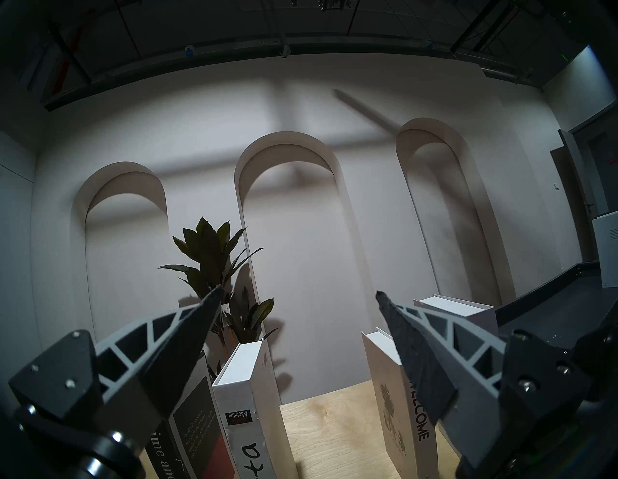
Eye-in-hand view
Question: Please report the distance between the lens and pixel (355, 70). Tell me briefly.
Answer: Looks like 6.4 ft.

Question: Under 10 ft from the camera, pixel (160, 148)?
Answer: yes

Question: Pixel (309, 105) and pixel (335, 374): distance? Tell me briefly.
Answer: Roughly 6.8 ft in a straight line.

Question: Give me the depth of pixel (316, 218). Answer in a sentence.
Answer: That's 6.1 ft.

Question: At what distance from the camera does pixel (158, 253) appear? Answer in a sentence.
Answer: I'd say 5.4 ft.

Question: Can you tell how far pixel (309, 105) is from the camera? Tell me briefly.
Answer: Somewhere near 6.0 ft.

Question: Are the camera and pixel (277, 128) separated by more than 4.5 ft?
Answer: yes

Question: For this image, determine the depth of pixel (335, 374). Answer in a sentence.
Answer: Its depth is about 5.4 ft.

